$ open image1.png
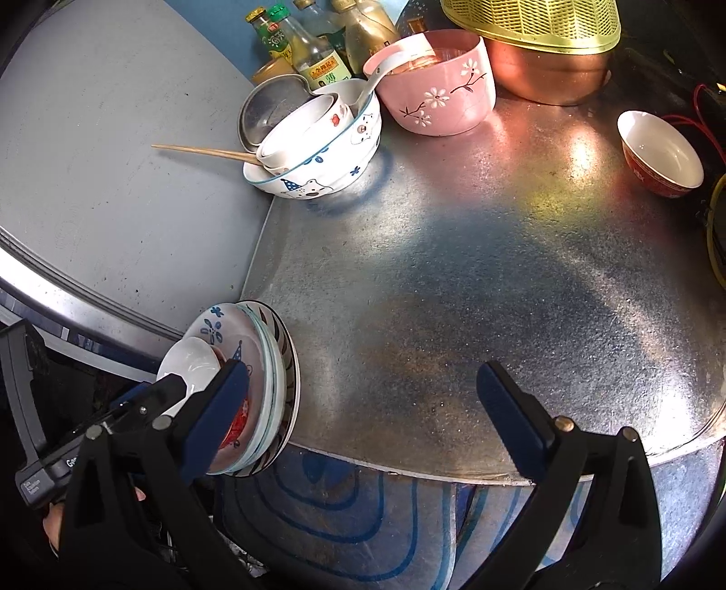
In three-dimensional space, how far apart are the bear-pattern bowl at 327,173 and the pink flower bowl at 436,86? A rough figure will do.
15 centimeters
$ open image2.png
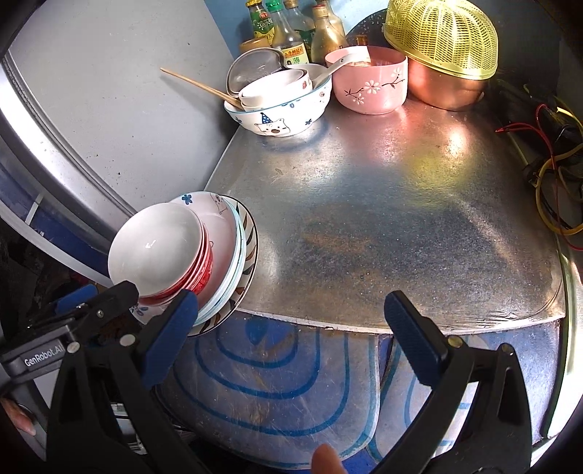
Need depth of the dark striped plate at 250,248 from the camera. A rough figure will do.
24 centimeters
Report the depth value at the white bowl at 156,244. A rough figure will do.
21 centimeters
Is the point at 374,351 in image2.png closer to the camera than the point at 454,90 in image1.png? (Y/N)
Y
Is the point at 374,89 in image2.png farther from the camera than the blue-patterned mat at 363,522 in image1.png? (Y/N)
Y
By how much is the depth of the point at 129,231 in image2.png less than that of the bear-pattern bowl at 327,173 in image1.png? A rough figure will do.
8 centimeters
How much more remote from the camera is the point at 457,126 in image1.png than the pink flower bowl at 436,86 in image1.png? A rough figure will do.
5 centimeters
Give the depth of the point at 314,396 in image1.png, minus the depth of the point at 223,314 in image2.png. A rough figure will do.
4 centimeters
